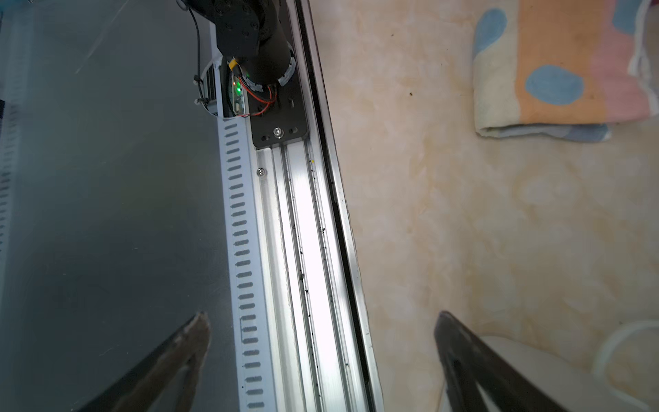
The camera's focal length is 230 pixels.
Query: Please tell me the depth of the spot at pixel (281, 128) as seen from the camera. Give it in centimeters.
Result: about 27.3cm
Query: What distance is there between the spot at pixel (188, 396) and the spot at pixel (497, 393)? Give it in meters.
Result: about 0.100m
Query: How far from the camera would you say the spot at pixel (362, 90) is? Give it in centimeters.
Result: about 27.6cm
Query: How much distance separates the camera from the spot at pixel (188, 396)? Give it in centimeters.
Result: about 8.2cm
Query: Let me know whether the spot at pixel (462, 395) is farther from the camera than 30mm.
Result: yes
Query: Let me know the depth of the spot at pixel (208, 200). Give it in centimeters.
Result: about 28.1cm
